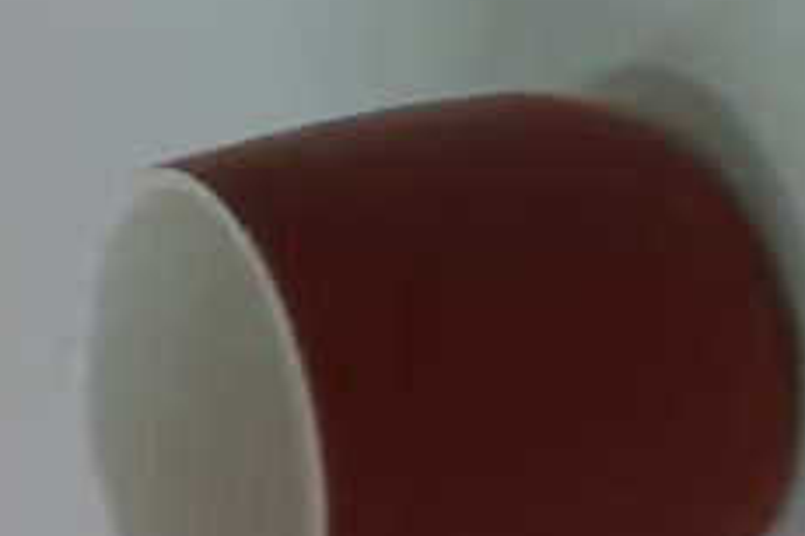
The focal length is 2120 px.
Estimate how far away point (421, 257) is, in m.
0.296
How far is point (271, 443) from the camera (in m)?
0.343
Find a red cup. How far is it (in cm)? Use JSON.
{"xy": [439, 373], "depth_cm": 29.0}
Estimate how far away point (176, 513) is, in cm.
33.5
